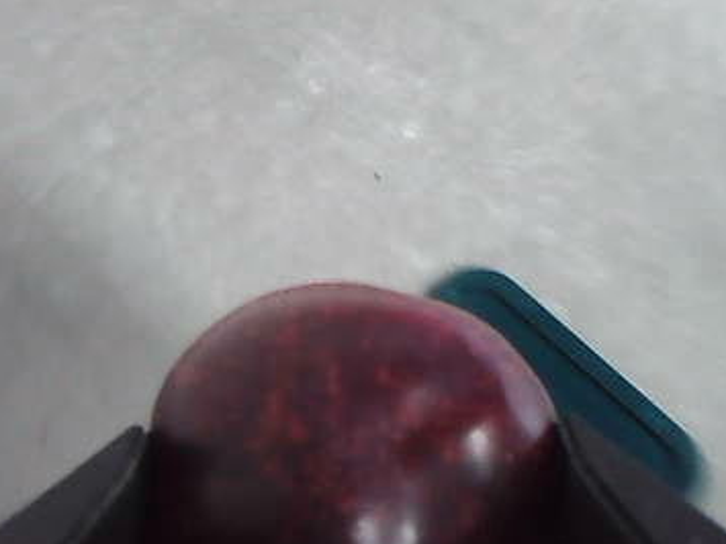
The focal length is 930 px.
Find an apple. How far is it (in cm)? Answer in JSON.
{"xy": [356, 469], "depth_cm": 10.0}
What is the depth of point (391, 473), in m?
0.10
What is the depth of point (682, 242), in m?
0.55
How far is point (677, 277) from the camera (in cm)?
53.1
